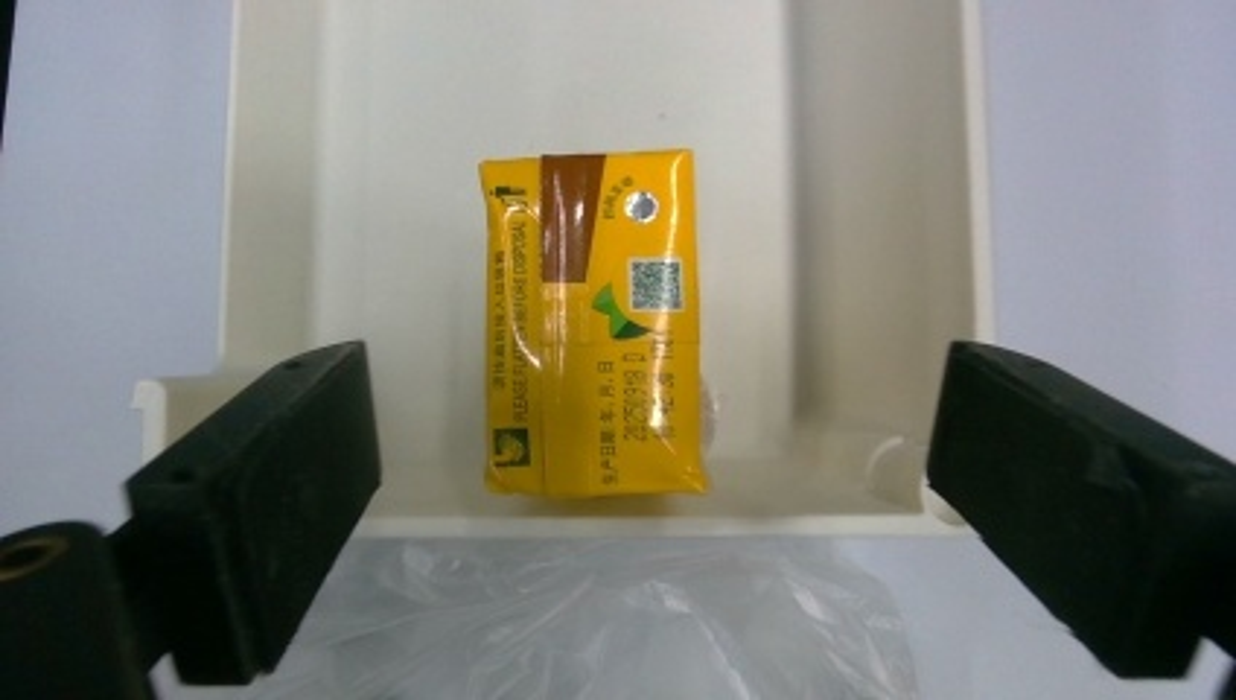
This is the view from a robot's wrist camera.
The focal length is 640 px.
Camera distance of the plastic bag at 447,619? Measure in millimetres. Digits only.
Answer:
202
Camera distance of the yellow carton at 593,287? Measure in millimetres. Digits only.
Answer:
113
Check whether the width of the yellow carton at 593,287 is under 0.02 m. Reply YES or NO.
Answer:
NO.
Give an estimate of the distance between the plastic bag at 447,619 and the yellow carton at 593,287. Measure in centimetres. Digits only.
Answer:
14.1
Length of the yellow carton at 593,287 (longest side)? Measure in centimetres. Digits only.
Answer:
6.1
